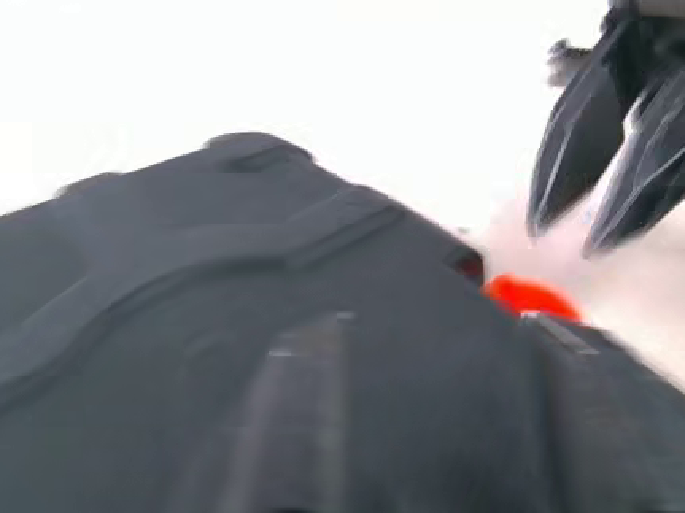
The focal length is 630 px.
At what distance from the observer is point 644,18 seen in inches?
6.74

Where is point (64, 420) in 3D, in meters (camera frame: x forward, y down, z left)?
(0.135, 0.035, 0.059)

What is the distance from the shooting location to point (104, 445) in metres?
0.126

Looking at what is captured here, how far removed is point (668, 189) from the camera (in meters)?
0.159

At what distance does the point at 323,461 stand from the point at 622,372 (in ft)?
0.129

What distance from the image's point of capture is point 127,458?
0.121 metres

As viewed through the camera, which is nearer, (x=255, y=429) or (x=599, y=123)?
(x=255, y=429)

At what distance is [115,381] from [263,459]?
3.45 inches

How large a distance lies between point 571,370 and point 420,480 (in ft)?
0.130

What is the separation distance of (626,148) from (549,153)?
0.81 inches

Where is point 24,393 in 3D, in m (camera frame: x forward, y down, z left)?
(0.142, 0.031, 0.070)

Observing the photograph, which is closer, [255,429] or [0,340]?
[255,429]

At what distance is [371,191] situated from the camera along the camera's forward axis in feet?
0.618

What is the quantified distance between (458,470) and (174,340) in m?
0.073

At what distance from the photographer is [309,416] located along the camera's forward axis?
6.8 centimetres

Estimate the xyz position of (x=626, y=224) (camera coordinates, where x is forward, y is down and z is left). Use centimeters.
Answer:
(16.1, -0.8, -7.4)

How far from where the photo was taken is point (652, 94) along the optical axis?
0.175m

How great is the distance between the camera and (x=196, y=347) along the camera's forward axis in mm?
142

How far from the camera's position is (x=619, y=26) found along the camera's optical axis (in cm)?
17.5

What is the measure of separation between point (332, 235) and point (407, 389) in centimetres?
6.8
